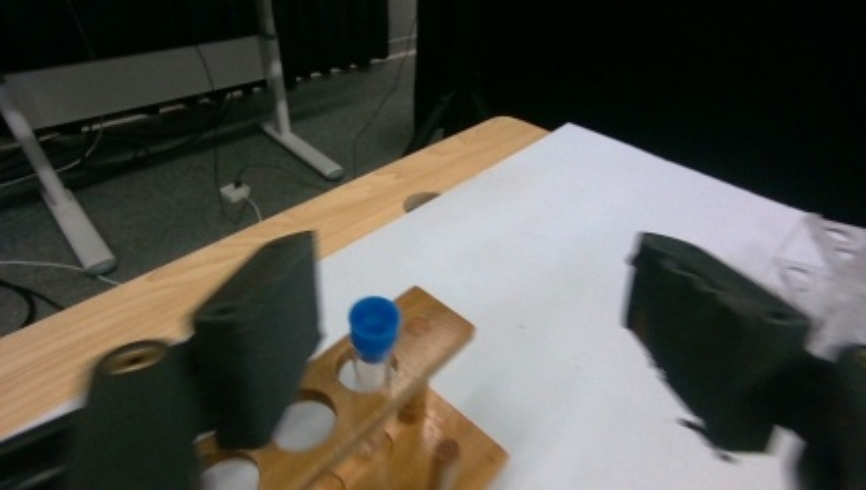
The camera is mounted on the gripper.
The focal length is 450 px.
Input: How long would the blue cap be if I held it up to a ruler, in cm? A rough figure will do.
Output: 2 centimeters.
